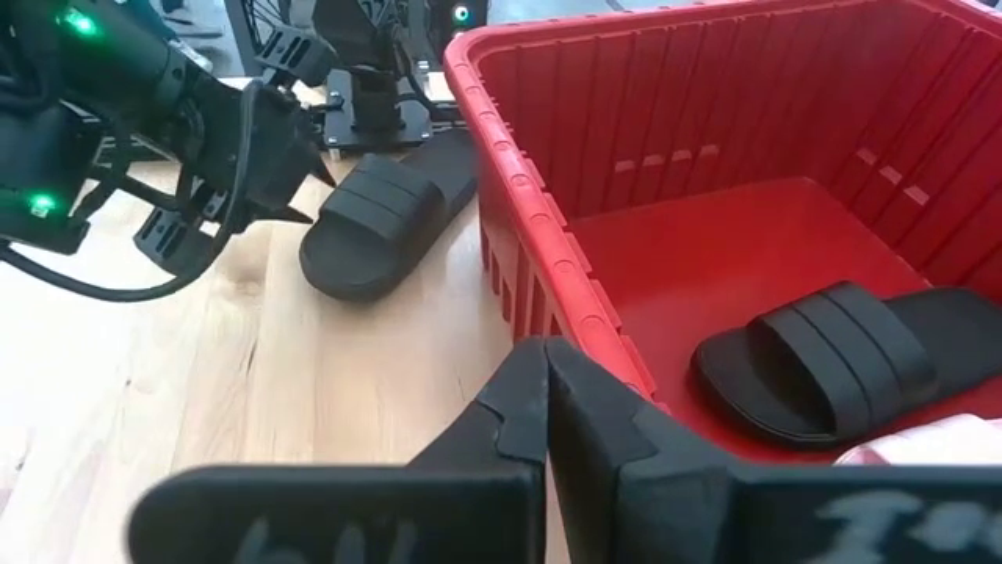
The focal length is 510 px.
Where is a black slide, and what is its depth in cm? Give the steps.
Position in the image: (836, 362)
Endpoints: (827, 288), (885, 424)
Apparent span = sqrt((885 - 827)^2 + (424 - 288)^2) = 148 px
Actual span ≈ 10.3 cm
Distance = focal length * actual span / apparent span = 510 * 10.3 / 148 = 35.5 cm
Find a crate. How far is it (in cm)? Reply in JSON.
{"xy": [742, 149], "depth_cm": 53.8}
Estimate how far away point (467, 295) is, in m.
0.474
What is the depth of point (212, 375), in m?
0.401
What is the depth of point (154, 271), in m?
0.469
